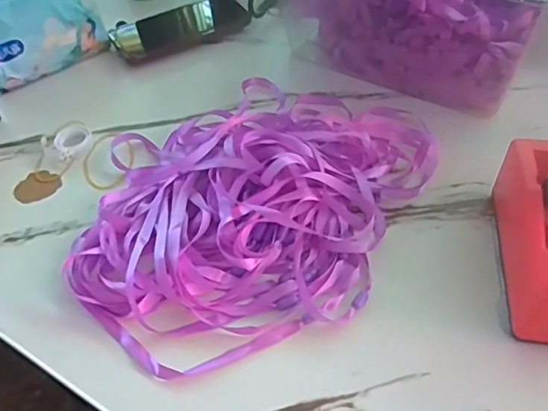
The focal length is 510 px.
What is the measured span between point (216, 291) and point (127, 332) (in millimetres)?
72

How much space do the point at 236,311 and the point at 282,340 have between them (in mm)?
44

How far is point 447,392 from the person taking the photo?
33.9 centimetres

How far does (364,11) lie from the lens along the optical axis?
1.639 feet

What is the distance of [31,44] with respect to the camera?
1.927ft

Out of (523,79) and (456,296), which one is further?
(523,79)

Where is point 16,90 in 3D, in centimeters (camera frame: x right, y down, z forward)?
(-29.5, -13.3, 60.2)

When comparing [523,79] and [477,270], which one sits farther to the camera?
[523,79]

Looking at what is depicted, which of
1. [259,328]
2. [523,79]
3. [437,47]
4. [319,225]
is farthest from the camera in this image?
[523,79]

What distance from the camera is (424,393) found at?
1.119 feet

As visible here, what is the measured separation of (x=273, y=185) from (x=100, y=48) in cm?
34.5

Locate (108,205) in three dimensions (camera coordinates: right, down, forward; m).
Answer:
(-0.143, 0.000, 0.449)

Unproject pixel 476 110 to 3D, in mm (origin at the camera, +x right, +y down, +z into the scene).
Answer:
(207, -97, 503)

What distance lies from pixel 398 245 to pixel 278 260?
0.333 ft

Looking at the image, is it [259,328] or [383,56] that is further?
[383,56]

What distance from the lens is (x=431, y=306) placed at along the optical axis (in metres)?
0.384

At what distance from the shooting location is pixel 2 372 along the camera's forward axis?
3.672ft

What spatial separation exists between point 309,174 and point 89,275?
0.647 feet

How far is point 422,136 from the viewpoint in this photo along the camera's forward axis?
497 millimetres

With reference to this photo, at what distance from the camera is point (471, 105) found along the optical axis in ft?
1.642

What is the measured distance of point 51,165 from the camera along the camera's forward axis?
0.515m

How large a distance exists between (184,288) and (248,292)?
50mm

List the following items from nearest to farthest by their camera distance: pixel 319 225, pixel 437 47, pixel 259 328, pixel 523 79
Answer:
pixel 259 328 → pixel 319 225 → pixel 437 47 → pixel 523 79
